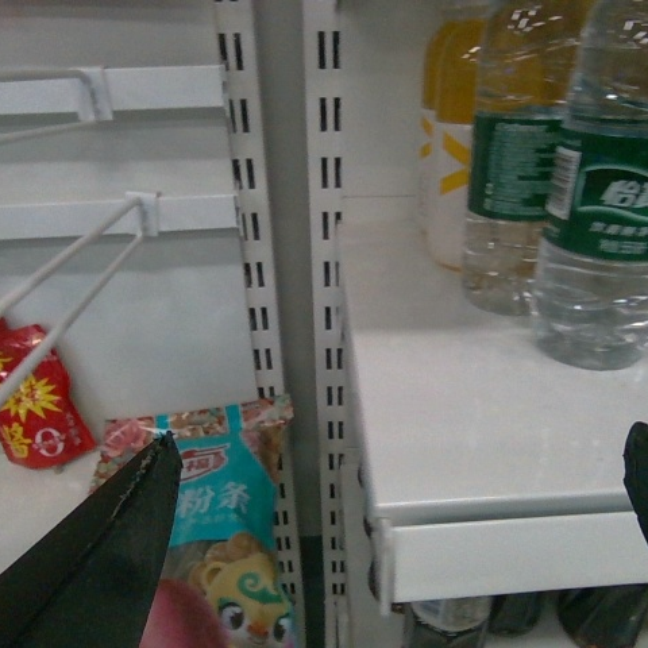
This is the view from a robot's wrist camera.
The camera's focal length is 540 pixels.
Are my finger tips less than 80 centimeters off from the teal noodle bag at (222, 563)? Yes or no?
yes
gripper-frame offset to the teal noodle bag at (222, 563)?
10.5 centimeters left; 28.6 centimeters down; 19.0 centimeters forward
